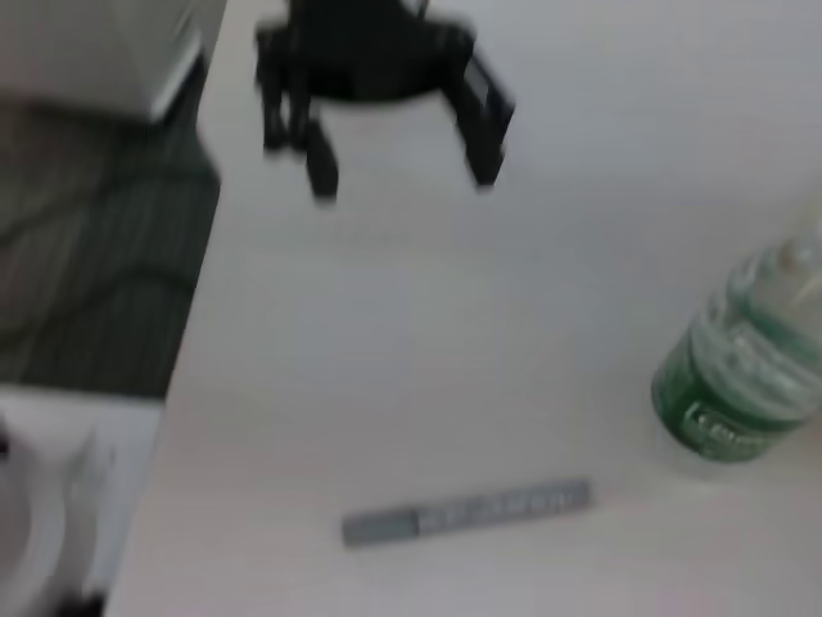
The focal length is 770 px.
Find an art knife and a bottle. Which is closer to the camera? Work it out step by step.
Art knife: pixel (465, 513), depth ≈ 35.2 cm
Bottle: pixel (745, 373), depth ≈ 28.8 cm
Comparison: 28.8 < 35.2
Closer to the camera: bottle
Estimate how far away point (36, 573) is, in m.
0.710
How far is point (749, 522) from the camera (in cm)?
35.8
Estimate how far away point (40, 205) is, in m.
1.449
